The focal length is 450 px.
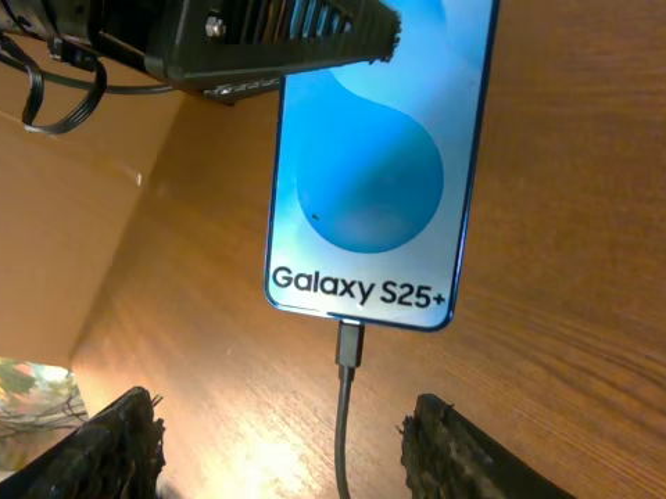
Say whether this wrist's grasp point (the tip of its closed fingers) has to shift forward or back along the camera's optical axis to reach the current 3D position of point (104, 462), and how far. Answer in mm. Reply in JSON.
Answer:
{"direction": "back", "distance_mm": 27}

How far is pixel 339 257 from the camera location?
178mm

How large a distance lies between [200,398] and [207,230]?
22.4 cm

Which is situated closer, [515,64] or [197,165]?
[515,64]

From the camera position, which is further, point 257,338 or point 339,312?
point 257,338

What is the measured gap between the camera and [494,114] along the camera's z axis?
0.354m

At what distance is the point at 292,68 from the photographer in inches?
6.38

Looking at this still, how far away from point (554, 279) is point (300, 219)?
18.5 cm

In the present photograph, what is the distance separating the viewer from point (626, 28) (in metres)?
0.309

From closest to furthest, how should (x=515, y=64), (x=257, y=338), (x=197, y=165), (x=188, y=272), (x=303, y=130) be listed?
(x=303, y=130) < (x=515, y=64) < (x=257, y=338) < (x=188, y=272) < (x=197, y=165)

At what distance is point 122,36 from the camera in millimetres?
151

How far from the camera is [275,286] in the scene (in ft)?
0.601

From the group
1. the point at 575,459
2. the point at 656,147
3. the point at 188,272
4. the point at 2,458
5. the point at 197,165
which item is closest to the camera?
the point at 575,459

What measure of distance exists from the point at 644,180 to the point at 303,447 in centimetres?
30.4

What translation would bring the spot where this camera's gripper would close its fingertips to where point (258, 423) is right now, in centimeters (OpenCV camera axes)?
(-6.0, 12.9, 32.3)

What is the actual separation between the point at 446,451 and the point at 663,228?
24.4 cm

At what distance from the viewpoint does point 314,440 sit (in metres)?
0.369

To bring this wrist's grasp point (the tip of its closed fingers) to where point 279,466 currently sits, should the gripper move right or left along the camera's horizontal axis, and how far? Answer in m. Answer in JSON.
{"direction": "left", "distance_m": 0.036}

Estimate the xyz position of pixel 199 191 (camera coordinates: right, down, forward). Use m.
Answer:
(-0.202, -0.086, 0.659)

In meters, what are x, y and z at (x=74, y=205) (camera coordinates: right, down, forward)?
(-0.470, -0.079, 0.771)

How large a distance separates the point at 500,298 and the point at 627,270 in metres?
0.071

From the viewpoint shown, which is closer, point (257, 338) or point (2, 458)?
point (257, 338)

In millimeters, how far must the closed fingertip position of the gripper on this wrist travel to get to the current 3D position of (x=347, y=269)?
90

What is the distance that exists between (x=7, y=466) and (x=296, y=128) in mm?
2562

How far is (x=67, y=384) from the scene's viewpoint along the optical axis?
225.3cm

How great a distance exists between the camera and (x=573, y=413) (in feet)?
0.846

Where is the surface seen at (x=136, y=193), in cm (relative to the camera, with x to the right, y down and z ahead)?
(-38.0, -10.9, 83.4)
